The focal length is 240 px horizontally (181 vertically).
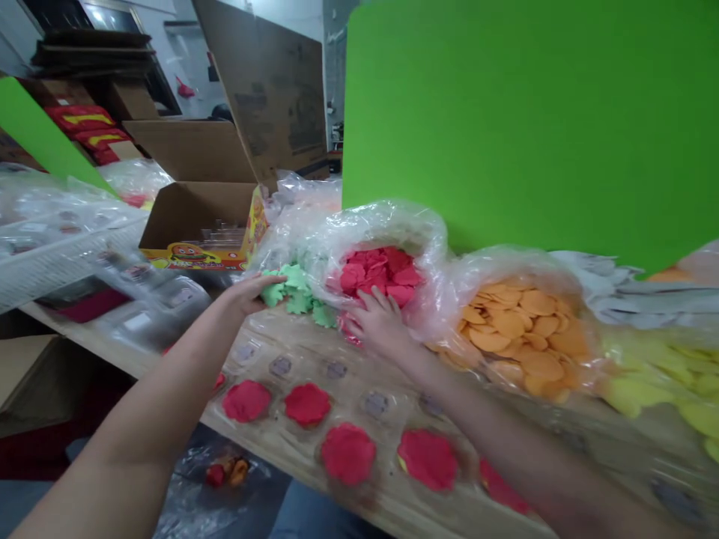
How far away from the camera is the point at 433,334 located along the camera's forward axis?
1.514ft

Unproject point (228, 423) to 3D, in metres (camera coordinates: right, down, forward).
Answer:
(-0.193, 0.302, 0.321)

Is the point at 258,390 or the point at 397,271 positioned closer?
the point at 258,390

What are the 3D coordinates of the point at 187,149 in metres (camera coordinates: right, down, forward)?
(-0.308, -0.289, 0.374)

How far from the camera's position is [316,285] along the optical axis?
415 mm

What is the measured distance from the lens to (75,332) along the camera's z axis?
43.1cm

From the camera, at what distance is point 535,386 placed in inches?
16.69

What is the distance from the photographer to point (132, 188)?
985 mm

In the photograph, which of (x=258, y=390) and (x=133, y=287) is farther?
(x=133, y=287)

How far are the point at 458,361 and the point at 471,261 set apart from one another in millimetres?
239

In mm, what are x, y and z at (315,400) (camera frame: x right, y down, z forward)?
(-69, 270, 363)

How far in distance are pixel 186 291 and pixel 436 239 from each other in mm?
517

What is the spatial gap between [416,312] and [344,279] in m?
0.16

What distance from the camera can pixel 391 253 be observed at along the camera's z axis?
0.58 metres

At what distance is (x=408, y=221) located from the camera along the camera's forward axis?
47.5 cm

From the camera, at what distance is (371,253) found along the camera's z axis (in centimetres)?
56.8

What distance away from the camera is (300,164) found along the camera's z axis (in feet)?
3.47

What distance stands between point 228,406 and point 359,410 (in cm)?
20.3

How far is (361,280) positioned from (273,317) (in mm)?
214

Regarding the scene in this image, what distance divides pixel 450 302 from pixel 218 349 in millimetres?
385
